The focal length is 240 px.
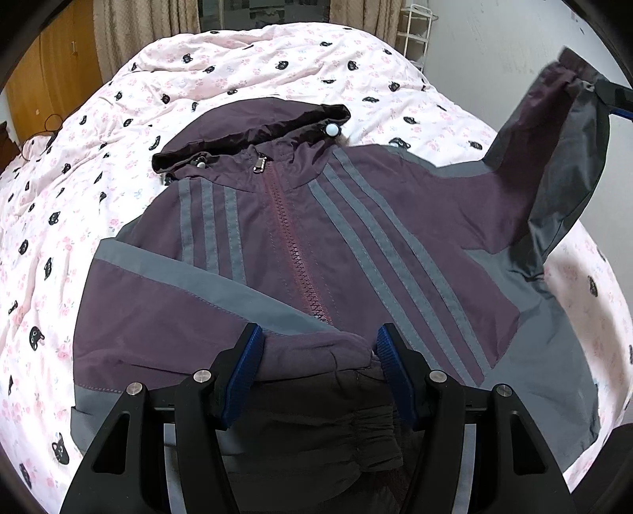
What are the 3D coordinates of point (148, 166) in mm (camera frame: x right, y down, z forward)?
(-234, -140, 256)

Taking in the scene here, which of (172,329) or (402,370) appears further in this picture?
(172,329)

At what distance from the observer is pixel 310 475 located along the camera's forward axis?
89 millimetres

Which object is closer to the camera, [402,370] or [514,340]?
[402,370]

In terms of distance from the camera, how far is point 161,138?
0.993 feet

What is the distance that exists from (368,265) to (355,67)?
557 mm

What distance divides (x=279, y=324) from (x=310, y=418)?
2.13 inches

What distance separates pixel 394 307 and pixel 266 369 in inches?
3.43

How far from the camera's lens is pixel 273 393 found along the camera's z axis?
4.04 inches

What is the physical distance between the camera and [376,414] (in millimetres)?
109

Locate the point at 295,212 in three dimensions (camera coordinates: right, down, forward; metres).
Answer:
(-0.017, -0.041, 0.181)

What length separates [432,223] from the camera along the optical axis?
17.8 cm

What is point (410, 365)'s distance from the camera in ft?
0.27

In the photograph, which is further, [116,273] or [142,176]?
[142,176]

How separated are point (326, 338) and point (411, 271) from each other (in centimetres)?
8.0

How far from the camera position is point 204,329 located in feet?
0.39

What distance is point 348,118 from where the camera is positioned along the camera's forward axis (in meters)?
0.23

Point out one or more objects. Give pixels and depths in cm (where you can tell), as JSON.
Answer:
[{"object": "white shelf rack", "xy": [415, 35]}, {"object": "wooden wardrobe", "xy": [52, 67]}, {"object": "purple-and-grey hooded jacket", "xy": [356, 245], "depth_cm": 16.8}, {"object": "bed", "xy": [276, 67], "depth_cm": 41.1}]
